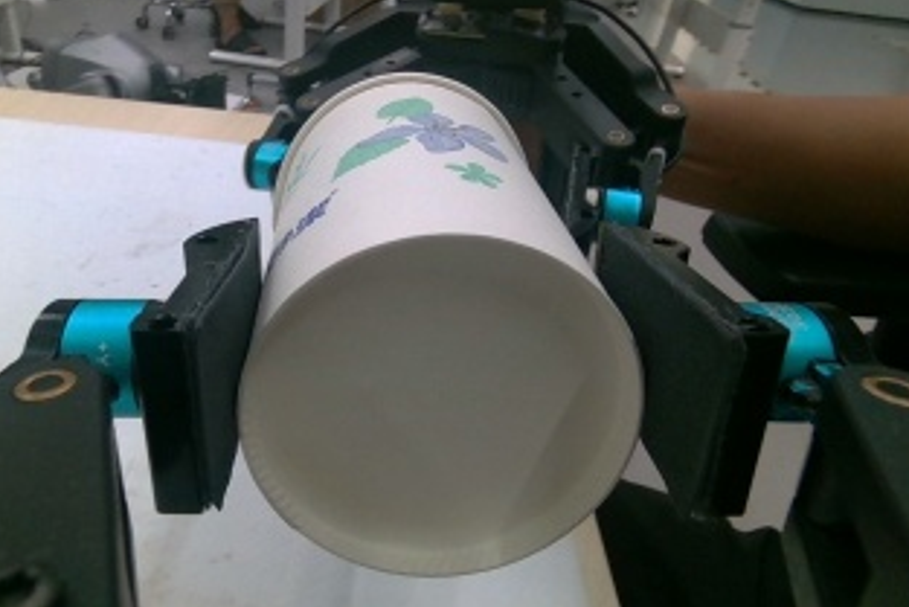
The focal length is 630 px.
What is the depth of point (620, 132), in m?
0.179
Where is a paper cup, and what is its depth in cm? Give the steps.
Pixel: (442, 393)
Edge pixels: (241, 438), (574, 241)
Size in the image = sqrt((574 - 241)^2 + (438 - 241)^2) = 387 px
Actual size ≈ 5.1 cm
Distance from the camera = focal length * actual size / size in the image = 630 * 5.1 / 387 = 8.3 cm
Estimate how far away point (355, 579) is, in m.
0.208
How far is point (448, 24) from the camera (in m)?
0.213
